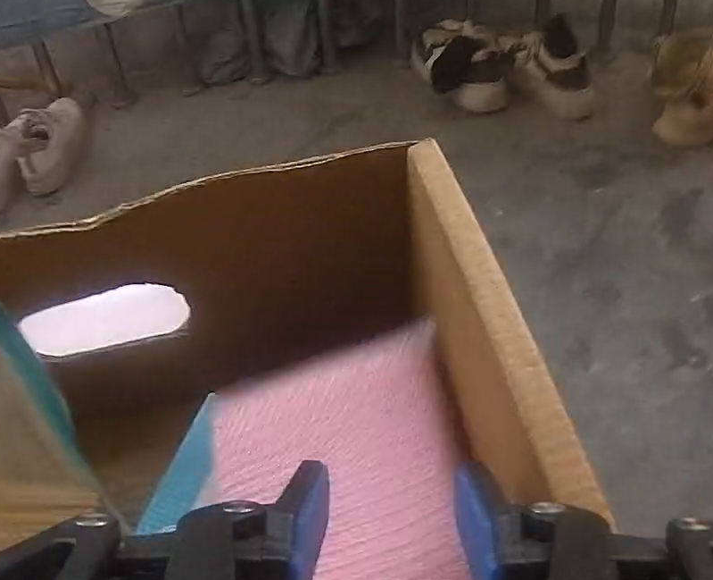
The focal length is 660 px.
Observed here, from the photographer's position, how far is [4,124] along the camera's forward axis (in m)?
1.269

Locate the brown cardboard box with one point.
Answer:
(469, 276)

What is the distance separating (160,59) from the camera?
1.283 metres

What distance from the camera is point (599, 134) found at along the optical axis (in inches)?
43.08

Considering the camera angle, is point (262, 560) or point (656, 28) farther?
point (656, 28)

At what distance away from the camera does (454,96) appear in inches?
44.76

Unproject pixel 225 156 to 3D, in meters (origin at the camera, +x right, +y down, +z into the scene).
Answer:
(-0.230, -0.234, 1.139)

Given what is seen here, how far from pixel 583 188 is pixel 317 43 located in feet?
1.924

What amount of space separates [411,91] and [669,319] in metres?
0.653

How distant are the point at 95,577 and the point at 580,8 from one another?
1.343m

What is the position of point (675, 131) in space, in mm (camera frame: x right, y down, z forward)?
(558, -286, 1058)

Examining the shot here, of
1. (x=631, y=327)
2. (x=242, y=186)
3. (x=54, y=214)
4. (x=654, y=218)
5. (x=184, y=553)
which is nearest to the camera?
(x=184, y=553)

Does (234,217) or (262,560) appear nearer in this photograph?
(262,560)

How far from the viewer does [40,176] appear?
110.0 cm

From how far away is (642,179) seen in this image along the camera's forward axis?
101.0cm

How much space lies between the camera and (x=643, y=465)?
683 mm

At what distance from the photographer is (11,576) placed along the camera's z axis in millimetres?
72

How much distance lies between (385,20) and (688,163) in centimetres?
62.8
